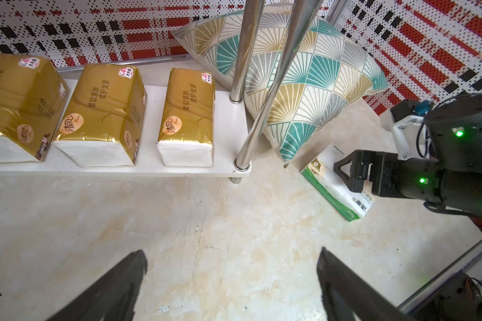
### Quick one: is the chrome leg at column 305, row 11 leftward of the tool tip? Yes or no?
no

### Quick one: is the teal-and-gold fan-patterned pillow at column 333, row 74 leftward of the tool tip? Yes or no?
no

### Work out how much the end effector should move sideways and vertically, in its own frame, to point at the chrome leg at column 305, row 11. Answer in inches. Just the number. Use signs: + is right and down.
[2.1, -4.6]

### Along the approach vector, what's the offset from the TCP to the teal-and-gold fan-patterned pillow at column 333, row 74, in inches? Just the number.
13.3

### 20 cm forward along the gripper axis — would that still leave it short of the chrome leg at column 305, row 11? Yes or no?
no

